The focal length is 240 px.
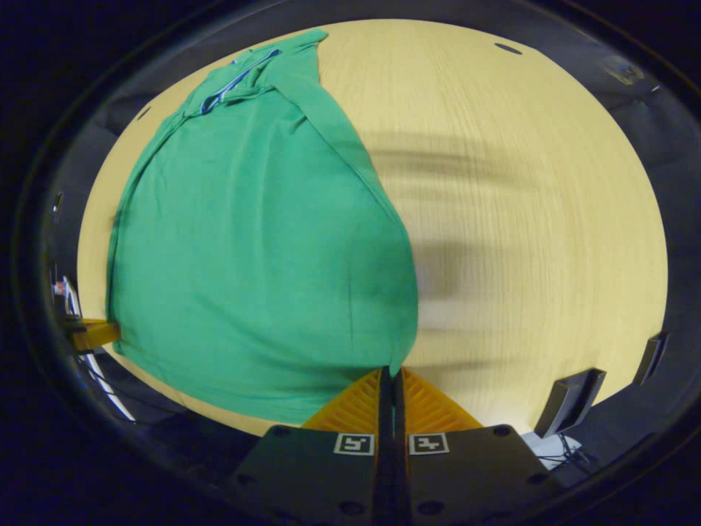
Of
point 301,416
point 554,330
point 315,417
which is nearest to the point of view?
point 315,417

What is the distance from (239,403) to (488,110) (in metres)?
0.360

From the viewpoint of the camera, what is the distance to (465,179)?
13.2cm

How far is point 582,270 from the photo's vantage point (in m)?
0.111

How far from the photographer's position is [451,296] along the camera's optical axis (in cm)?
12.9

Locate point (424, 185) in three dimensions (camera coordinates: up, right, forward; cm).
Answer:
(5.6, 4.5, 13.6)

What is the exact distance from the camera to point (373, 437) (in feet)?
0.198

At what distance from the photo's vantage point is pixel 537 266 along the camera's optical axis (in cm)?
11.9

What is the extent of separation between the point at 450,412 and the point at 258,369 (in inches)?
5.20

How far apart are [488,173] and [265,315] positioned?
0.185 meters

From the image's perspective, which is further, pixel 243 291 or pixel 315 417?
pixel 243 291

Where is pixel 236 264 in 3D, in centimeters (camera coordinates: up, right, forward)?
(0.0, -8.0, 15.2)

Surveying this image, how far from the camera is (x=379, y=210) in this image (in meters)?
0.139

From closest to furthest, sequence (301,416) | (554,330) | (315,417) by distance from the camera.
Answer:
(315,417), (554,330), (301,416)

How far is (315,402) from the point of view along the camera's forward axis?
14.1 centimetres

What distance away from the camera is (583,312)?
0.355 ft

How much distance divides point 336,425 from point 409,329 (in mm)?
78

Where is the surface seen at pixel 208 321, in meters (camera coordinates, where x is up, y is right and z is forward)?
(-0.049, -0.114, 0.155)

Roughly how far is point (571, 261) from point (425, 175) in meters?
0.129

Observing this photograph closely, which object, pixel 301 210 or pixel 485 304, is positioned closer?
pixel 485 304

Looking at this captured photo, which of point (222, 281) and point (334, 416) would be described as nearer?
point (334, 416)

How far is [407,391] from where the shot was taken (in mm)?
103

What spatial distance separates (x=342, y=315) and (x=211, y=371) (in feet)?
0.453
